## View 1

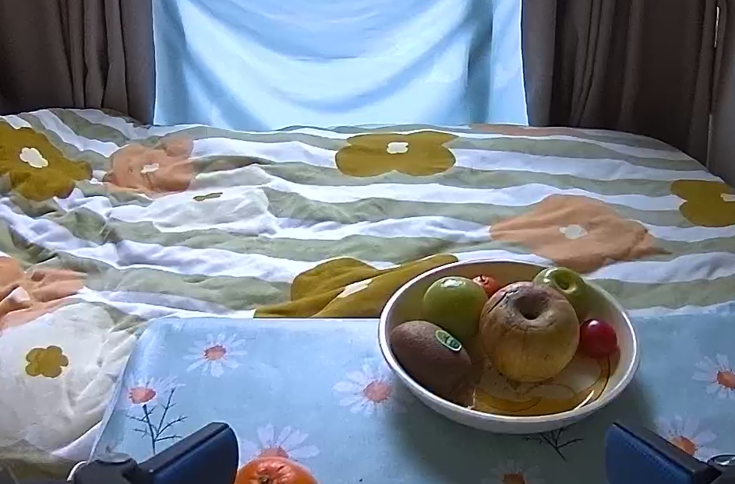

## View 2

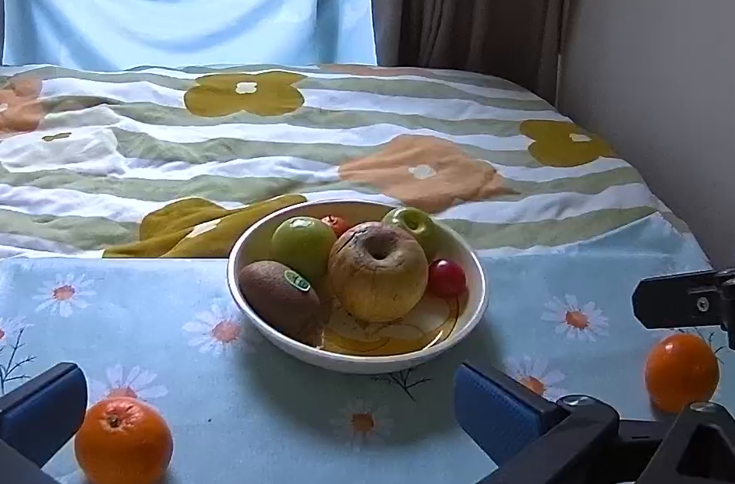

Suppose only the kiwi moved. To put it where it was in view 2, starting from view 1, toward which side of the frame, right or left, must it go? Left.
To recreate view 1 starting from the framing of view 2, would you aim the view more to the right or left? Left.
